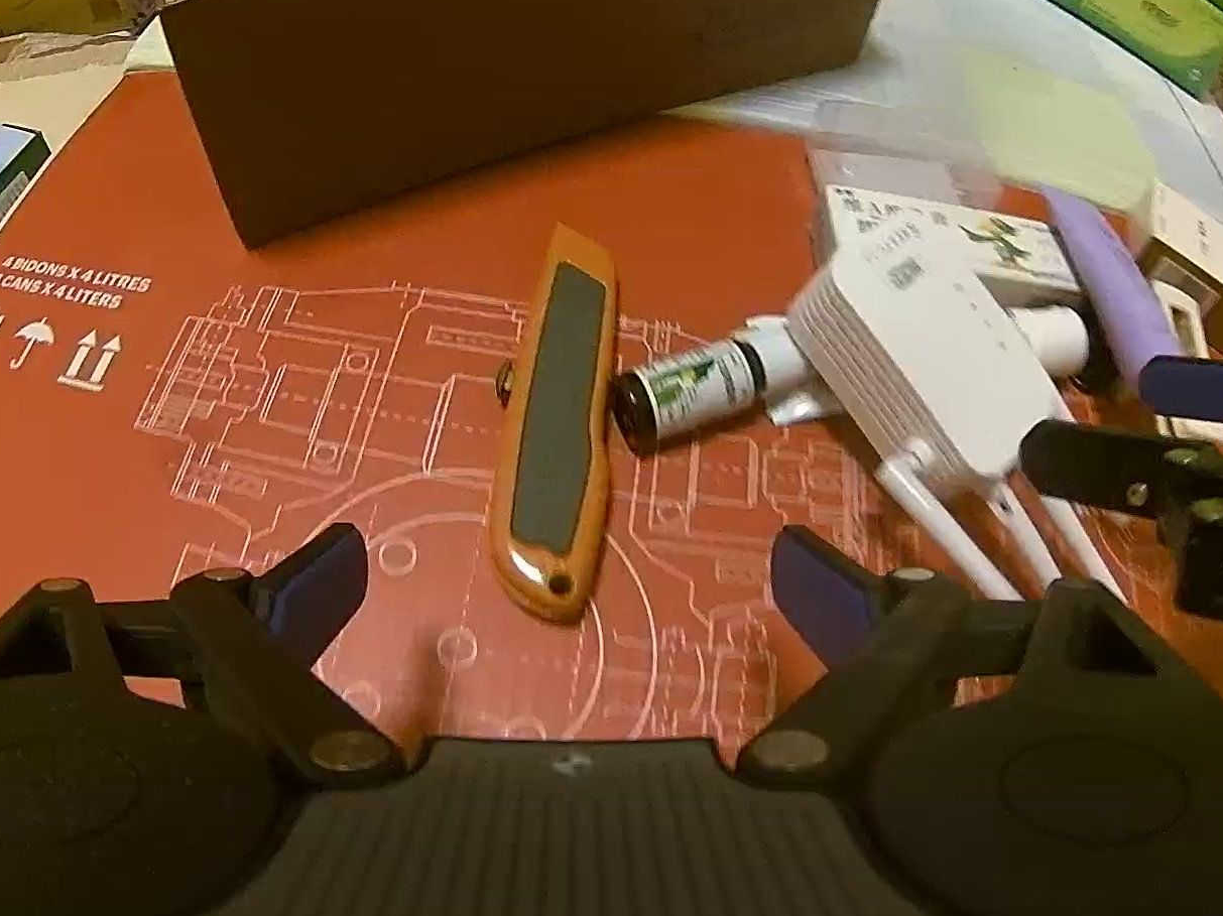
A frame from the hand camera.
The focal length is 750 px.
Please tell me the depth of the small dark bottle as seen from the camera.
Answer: Around 23.2 centimetres.
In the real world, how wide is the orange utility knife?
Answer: My estimate is 3.1 centimetres.
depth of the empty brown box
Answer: It's roughly 25.8 centimetres from the lens.
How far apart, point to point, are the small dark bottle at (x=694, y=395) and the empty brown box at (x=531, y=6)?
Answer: Best guess: 15.3 centimetres.
